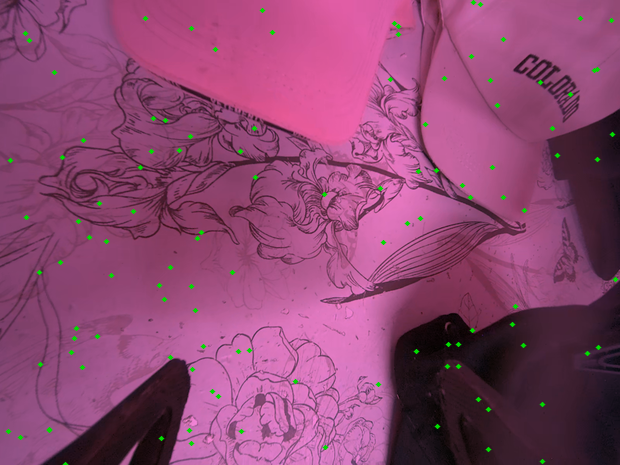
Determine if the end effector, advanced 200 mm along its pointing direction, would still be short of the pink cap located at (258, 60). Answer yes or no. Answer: no
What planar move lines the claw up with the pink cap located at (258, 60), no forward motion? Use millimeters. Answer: left 28 and up 98
